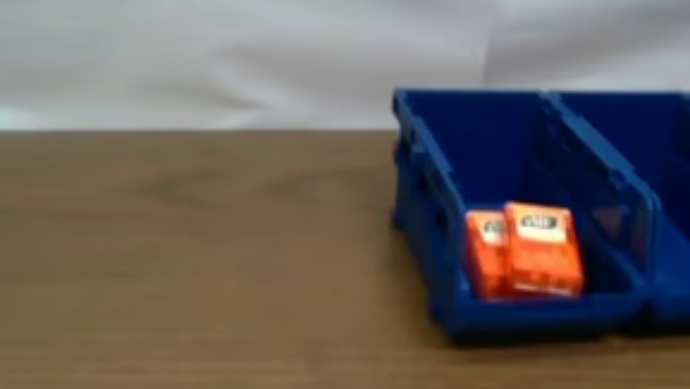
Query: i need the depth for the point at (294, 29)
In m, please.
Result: Approximately 0.580 m
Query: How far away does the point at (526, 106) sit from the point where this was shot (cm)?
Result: Approximately 48.8 cm
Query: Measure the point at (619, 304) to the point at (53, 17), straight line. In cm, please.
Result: Approximately 42.8 cm
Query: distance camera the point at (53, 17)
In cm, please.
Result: Approximately 56.0 cm
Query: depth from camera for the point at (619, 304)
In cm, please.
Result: Approximately 37.7 cm
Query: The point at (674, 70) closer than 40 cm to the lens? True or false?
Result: False
